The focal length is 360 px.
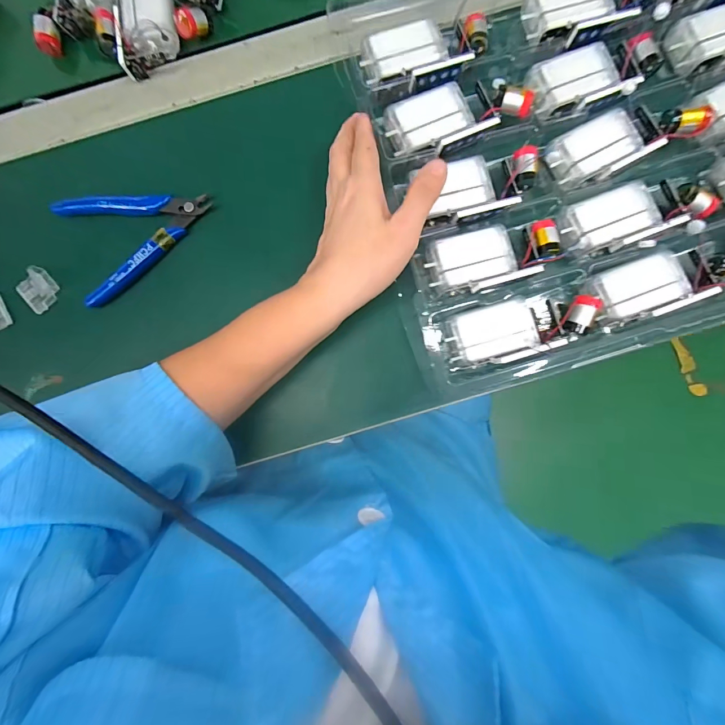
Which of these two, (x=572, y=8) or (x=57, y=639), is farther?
(x=572, y=8)

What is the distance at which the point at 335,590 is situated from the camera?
169 mm

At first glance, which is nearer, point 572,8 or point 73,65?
point 572,8

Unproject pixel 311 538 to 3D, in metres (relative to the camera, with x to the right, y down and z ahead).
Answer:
(-0.028, 0.098, 0.199)

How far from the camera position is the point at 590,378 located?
47.30 inches

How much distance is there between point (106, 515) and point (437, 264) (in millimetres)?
249

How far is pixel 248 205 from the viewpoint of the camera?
30.5 centimetres

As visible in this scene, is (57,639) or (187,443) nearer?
(57,639)

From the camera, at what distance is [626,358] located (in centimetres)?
112.0

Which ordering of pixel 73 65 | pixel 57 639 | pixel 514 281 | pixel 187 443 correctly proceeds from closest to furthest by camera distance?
pixel 57 639, pixel 187 443, pixel 514 281, pixel 73 65

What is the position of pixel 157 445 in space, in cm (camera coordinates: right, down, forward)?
(-11.8, 4.8, 20.6)

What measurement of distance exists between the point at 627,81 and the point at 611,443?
4.099ft

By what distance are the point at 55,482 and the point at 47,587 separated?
1.87 inches

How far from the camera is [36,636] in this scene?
13.5cm

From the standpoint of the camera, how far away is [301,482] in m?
0.30

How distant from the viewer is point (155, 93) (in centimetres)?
29.7

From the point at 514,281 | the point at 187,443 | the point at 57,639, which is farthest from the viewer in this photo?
the point at 514,281

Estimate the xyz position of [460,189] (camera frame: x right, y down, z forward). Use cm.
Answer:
(7.2, -12.7, 26.2)

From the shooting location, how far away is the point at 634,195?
261 mm

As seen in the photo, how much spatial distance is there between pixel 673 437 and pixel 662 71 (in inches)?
46.36

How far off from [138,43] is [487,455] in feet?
1.73

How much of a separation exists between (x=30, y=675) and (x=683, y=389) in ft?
4.52

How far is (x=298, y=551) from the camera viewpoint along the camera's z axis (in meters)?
0.19
